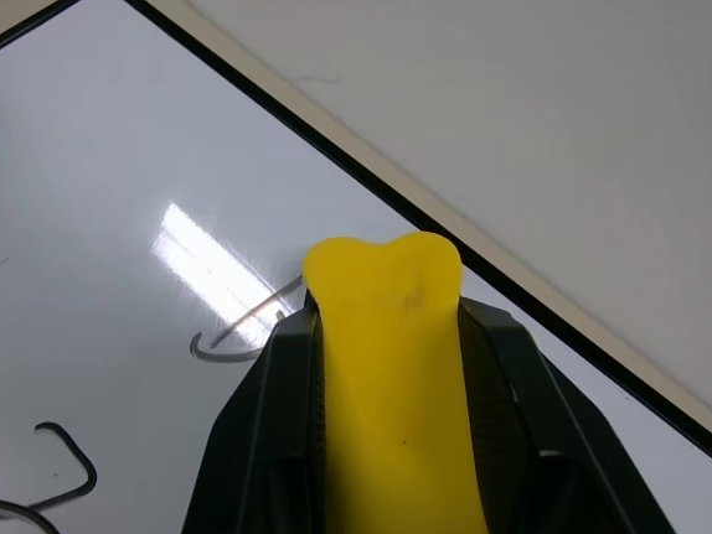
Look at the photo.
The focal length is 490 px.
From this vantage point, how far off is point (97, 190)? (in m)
0.129 m.
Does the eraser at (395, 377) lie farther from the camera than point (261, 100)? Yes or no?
No.
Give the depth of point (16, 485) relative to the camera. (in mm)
102 mm.
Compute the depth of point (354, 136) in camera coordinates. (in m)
0.142 m.
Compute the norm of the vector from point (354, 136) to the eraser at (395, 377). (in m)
0.077 m.
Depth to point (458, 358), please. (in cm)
9.5 cm.
